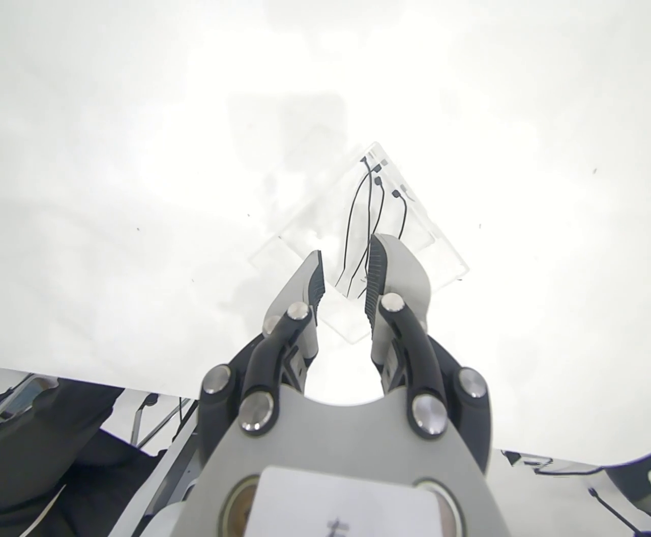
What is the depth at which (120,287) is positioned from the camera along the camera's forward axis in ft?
0.596

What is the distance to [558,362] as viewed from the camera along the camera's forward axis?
236mm

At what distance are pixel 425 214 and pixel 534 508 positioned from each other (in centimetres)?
314.2

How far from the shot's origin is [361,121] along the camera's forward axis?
0.135 metres

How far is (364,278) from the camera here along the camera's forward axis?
0.602ft

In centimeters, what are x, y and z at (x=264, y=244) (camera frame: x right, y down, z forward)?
(-6.0, -0.5, 16.8)

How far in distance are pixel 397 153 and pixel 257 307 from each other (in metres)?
0.163

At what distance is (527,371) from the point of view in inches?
9.48

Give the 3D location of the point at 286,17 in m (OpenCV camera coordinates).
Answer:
(-0.029, -0.117, 0.114)

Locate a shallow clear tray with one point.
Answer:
(437, 243)

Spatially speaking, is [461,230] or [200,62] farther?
[461,230]

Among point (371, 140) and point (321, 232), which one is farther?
point (321, 232)

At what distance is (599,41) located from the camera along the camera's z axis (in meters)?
0.120

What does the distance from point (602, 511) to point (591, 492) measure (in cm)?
43.4

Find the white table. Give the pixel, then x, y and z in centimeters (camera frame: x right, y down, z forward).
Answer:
(151, 178), at (-12.4, -4.7, 14.6)

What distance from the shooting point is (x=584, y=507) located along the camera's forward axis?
6.213ft

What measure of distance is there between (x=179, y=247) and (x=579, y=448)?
562 millimetres

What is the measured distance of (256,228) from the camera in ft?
0.534

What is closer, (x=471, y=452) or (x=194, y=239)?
(x=471, y=452)
